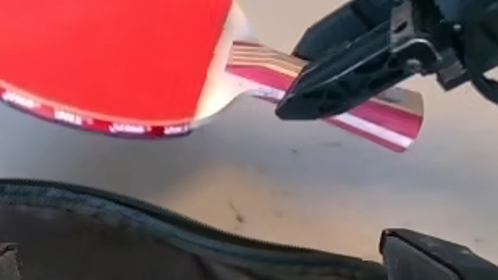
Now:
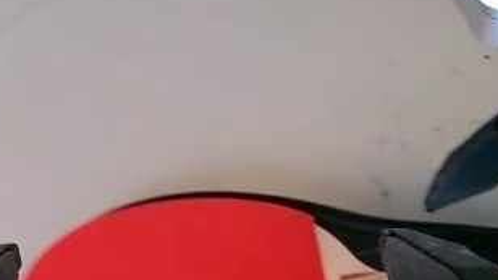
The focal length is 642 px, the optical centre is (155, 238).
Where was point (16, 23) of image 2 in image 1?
out of view
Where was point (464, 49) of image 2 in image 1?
hidden
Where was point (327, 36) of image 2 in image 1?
hidden
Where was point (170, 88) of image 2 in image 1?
hidden
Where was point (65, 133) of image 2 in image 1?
out of view
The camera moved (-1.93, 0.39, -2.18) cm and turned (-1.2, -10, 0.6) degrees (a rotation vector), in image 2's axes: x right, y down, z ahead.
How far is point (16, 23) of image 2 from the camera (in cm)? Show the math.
Same point in image 1: out of view, so can't triangulate
Estimated depth ≈ 54.1 cm
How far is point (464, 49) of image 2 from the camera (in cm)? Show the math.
Same point in image 1: hidden, so can't triangulate
Estimated depth ≈ 46.8 cm
